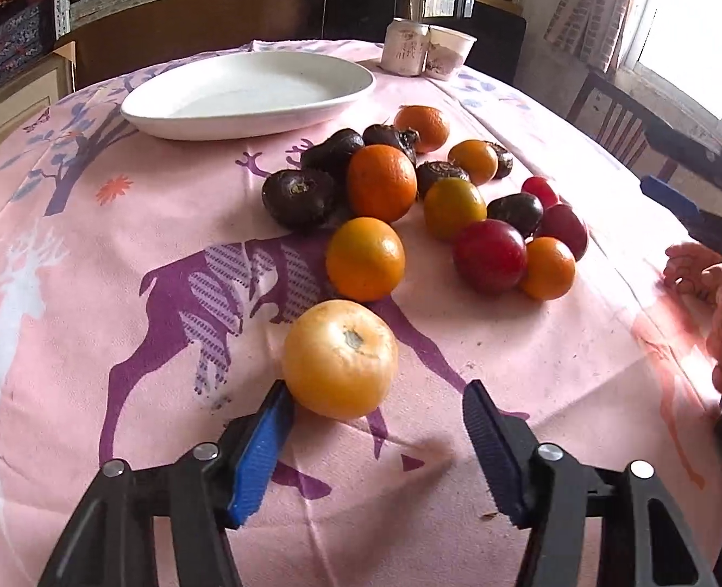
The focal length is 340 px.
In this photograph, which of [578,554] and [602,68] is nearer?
[578,554]

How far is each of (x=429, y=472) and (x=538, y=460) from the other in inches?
2.16

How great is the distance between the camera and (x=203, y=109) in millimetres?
280

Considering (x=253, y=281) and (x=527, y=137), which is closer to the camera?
(x=253, y=281)

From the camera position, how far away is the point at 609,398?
0.13 meters

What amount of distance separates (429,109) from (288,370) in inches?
9.09

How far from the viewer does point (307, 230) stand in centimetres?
18.4

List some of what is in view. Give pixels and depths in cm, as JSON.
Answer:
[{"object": "large pale yellow-orange fruit", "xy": [339, 366], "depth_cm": 9.8}, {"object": "empty white plate", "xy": [251, 93], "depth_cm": 31.0}]

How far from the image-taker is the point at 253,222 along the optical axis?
0.18 m

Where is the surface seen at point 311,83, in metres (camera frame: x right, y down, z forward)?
(-0.061, -0.246, 0.335)

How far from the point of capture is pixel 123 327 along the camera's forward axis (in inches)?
5.15

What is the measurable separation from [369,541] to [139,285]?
157 mm

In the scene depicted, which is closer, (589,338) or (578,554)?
(578,554)

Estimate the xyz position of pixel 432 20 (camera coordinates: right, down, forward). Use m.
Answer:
(0.500, -2.047, 1.841)

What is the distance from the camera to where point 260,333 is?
141mm

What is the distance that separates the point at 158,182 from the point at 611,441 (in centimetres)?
31.6

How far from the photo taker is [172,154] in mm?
219

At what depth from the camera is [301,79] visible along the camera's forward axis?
1.120ft
